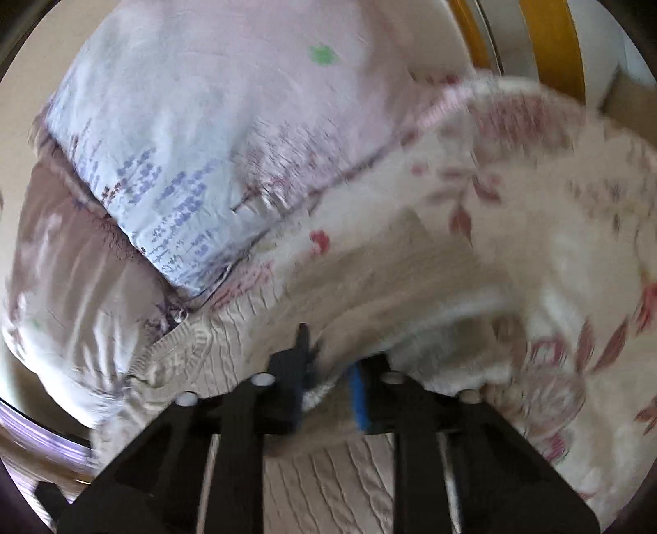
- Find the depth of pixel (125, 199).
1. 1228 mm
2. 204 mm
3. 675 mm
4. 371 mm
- 2. 204 mm
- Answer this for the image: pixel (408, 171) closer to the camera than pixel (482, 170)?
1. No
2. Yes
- 1. No
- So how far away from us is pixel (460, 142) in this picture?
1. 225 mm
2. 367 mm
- 1. 225 mm
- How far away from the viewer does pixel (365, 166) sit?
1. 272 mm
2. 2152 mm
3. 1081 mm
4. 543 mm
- 1. 272 mm
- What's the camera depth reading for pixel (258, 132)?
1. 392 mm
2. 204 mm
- 2. 204 mm
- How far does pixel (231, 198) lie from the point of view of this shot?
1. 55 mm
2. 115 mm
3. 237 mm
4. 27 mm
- 3. 237 mm
